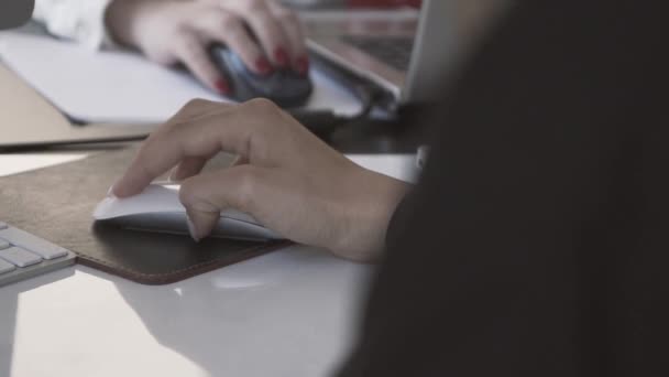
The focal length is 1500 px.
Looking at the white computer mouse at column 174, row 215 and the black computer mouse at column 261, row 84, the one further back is the black computer mouse.
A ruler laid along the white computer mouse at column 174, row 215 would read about 10.8 cm.
